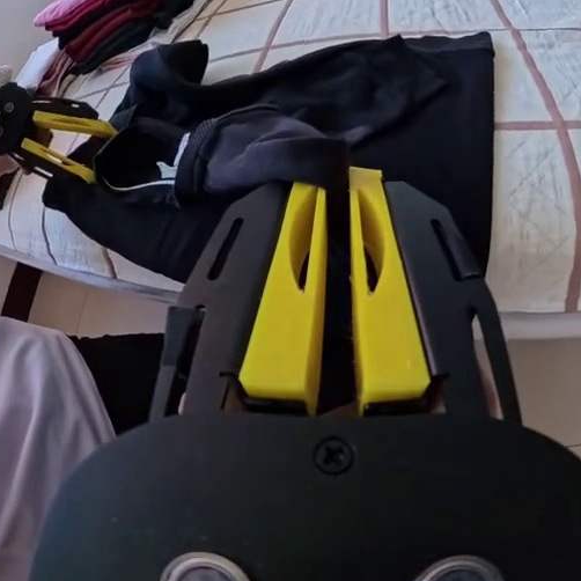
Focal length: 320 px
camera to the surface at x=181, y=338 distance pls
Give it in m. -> Around 0.077m.
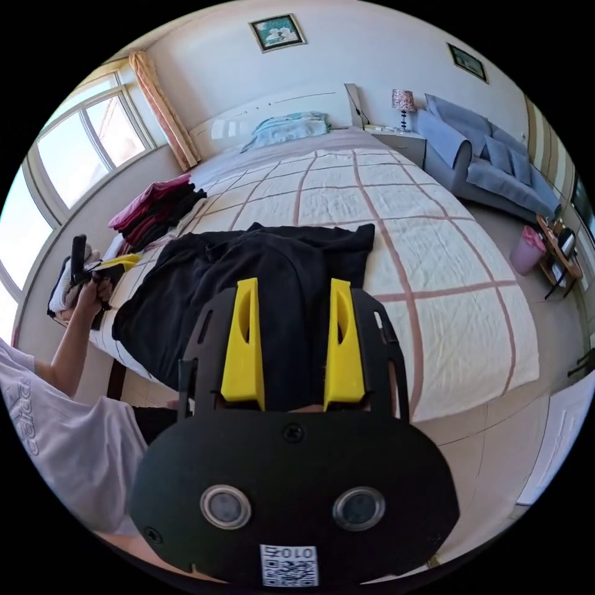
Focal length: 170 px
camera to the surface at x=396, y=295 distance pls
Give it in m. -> Around 0.223m.
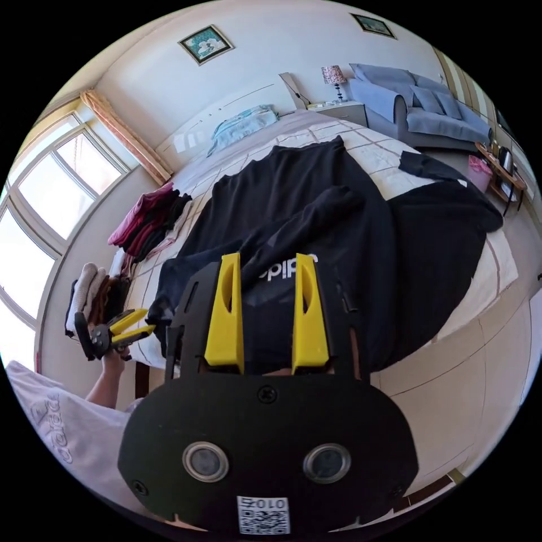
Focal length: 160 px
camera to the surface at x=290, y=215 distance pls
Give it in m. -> Around 0.323m.
